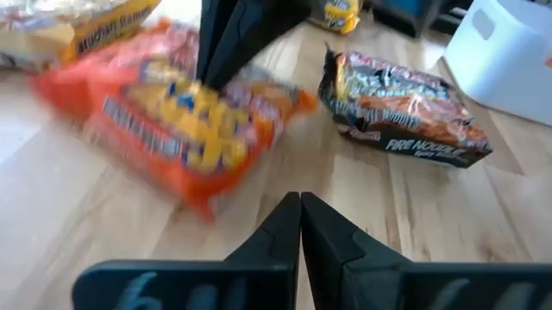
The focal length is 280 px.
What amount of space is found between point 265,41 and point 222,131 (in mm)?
62

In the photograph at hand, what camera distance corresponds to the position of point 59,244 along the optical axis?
124 millimetres

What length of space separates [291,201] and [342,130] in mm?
132

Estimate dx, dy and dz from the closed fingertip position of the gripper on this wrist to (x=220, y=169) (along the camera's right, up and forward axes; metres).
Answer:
(-0.040, 0.013, 0.034)

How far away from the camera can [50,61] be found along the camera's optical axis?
172 mm

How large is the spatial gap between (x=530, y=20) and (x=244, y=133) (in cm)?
42.6

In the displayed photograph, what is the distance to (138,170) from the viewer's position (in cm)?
15.8

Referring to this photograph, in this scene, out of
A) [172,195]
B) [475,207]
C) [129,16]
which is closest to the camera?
[172,195]

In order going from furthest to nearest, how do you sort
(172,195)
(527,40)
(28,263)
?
(527,40) > (172,195) > (28,263)

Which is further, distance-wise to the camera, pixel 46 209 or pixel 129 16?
pixel 129 16

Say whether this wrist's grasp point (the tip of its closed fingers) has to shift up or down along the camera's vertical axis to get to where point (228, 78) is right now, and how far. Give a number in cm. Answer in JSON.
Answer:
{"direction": "up", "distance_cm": 6.7}

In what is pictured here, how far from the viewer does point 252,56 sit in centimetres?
17.0

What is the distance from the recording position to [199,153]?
14.2 cm

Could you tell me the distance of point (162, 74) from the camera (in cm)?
16.6

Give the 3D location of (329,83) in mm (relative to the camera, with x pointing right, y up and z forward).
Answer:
(39, 56, 211)

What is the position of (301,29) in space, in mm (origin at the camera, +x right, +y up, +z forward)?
(28, 153, 333)

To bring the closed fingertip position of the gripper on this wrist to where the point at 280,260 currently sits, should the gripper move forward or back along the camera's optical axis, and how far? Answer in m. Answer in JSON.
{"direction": "back", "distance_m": 0.052}

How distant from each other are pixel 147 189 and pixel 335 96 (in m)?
0.138

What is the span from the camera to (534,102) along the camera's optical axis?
0.295 meters

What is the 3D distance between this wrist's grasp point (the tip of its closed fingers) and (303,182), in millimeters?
71

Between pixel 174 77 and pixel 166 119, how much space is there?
0.105 ft

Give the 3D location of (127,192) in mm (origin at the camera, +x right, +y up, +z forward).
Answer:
(-80, -19, 147)

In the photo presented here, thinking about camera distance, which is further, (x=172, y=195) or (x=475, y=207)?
(x=475, y=207)

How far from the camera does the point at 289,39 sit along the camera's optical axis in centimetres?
31.0

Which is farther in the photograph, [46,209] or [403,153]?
[403,153]

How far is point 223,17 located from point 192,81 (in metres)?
0.041

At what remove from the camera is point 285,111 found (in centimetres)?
18.0
